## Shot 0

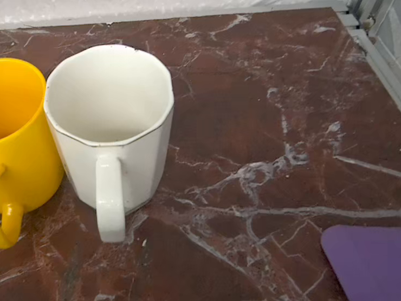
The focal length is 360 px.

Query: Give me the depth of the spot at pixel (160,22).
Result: 45.1 centimeters.
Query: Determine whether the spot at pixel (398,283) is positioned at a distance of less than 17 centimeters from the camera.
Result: No.
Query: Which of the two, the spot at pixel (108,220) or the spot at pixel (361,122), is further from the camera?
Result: The spot at pixel (361,122).
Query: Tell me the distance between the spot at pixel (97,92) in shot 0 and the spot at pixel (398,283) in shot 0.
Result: 23.2 centimeters.
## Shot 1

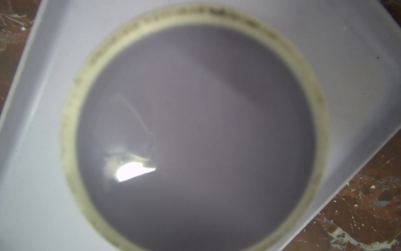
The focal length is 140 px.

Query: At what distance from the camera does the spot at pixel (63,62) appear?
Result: 11.0 centimeters.
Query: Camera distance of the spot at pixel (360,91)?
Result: 12.2 centimeters.
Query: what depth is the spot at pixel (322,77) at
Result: 11.9 centimeters.
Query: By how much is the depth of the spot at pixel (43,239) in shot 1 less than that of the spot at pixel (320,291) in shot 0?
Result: 14.6 centimeters.
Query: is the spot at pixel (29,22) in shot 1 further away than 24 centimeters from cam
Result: No.
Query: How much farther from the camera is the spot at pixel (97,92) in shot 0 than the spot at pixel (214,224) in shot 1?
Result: 19.2 centimeters.
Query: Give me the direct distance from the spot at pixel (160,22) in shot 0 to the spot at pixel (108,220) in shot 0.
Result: 31.5 centimeters.
